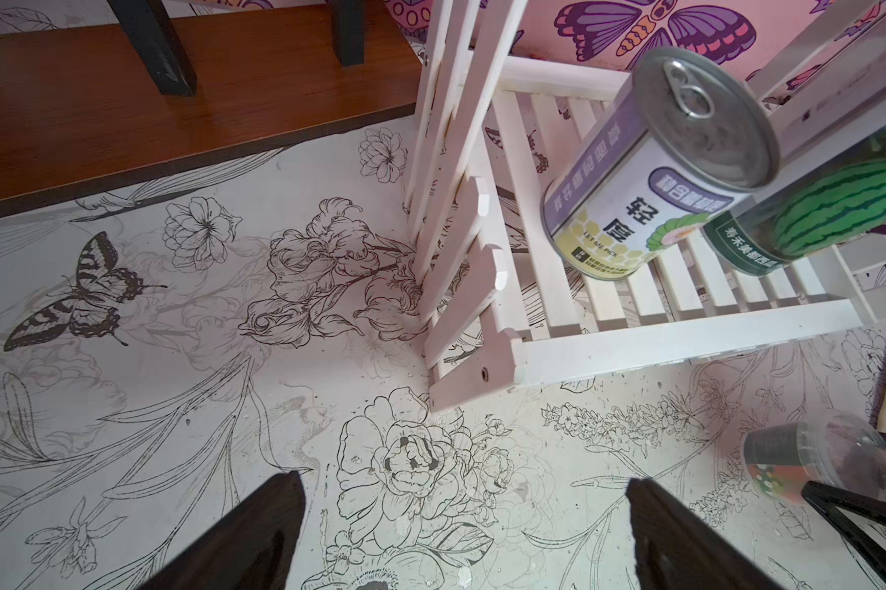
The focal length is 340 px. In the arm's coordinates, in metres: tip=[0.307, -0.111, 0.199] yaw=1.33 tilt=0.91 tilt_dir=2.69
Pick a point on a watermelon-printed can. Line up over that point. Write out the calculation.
Watermelon-printed can: at (769, 237)
Spot straight below the gripper: (400, 473)
Error right in the picture ≈ 0.203 m
Error up in the picture ≈ 0.127 m
Picture right, in the arm's axes = (cos(yaw), sin(yaw)) = (cos(1.33), sin(1.33)) = (0.238, 0.971)
Picture up, in the arm's axes = (-sin(yaw), cos(yaw)) = (-0.971, 0.238)
Move = error right × picture right + error up × picture up = 0.203 × (0.238, 0.971) + 0.127 × (-0.971, 0.238) = (-0.075, 0.227) m
Target = tip + move = (0.307, -0.111) + (-0.075, 0.227) = (0.232, 0.116) m
Distance to move = √((-0.075)² + 0.227²) = 0.239 m
Lined up before the move (within 0.02 m)? 0.239 ≥ 0.02, so no
